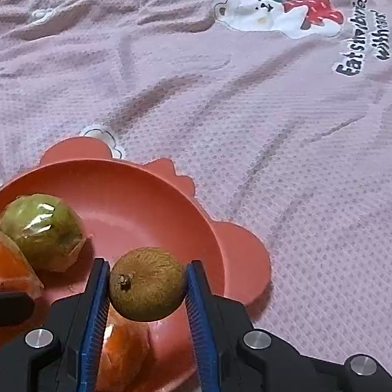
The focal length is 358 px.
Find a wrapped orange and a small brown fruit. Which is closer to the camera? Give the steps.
Wrapped orange: pixel (122, 352), depth ≈ 13.8 cm
Small brown fruit: pixel (147, 282), depth ≈ 10.7 cm
Compare the depths: 10.7 < 13.8
Answer: small brown fruit
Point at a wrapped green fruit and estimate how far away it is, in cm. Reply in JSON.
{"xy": [40, 230], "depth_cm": 17.8}
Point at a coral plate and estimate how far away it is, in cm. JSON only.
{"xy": [144, 196], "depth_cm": 20.5}
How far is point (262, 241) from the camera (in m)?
0.18
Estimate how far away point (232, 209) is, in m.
0.20
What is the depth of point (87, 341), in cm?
8.0
